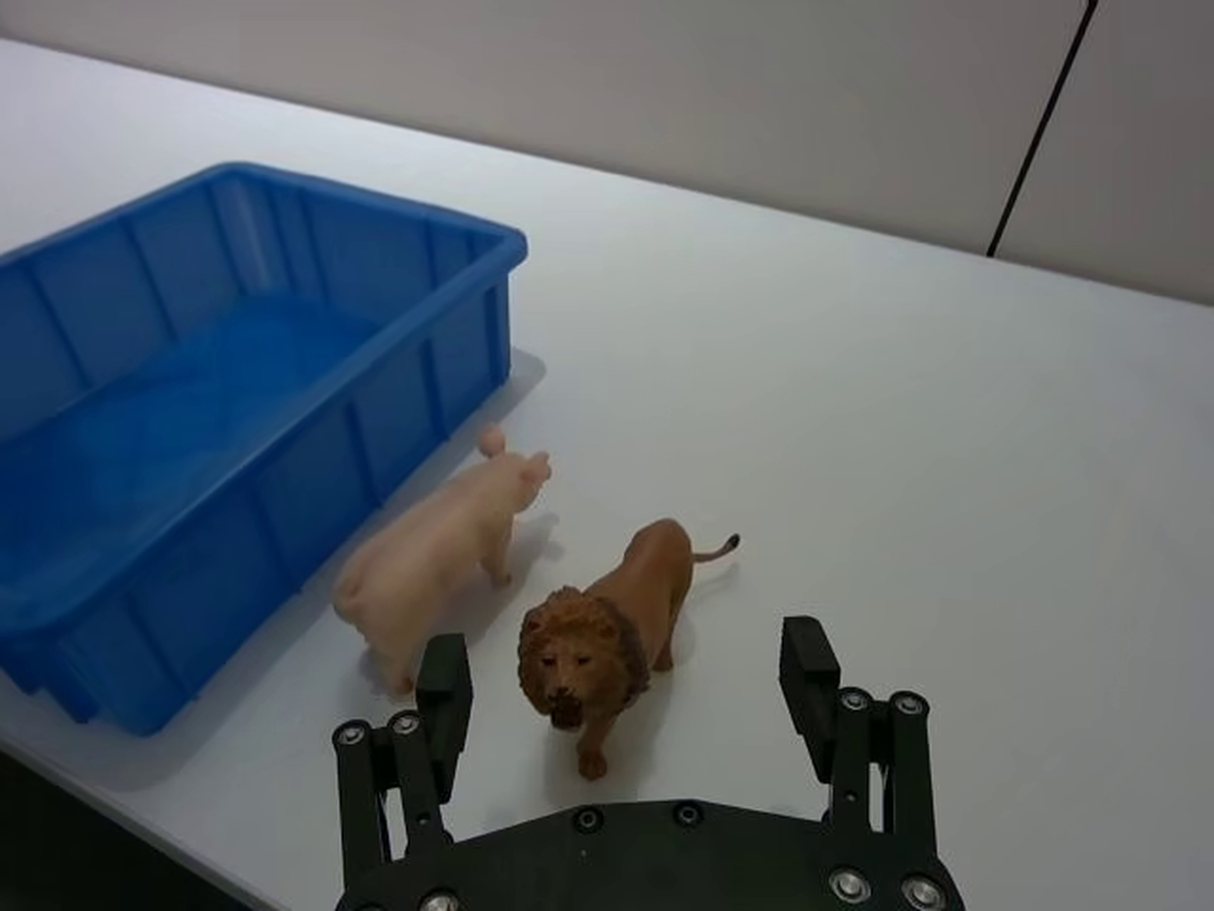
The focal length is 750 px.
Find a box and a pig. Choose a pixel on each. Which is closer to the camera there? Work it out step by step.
Box: pixel (382, 213), depth ~ 35.1 cm
Pig: pixel (450, 562), depth ~ 23.6 cm
Compare the depths: 23.6 < 35.1
Answer: pig
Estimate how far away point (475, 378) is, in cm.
34.1
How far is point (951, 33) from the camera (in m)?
0.44
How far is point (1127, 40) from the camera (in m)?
0.41
